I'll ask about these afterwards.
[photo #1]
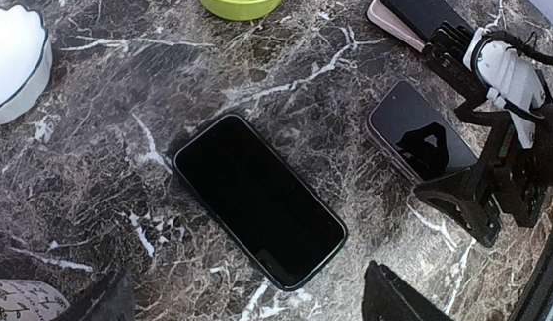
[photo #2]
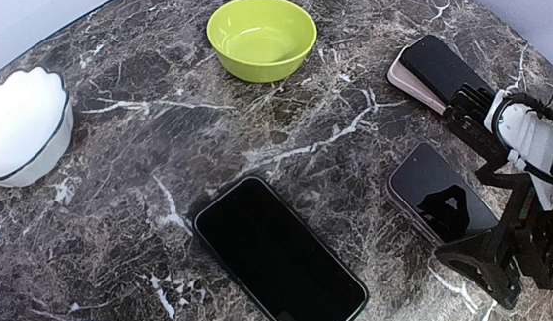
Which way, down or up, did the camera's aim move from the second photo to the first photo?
Down.
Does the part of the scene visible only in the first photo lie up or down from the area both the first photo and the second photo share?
Down.
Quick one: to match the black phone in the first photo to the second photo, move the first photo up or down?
Down.
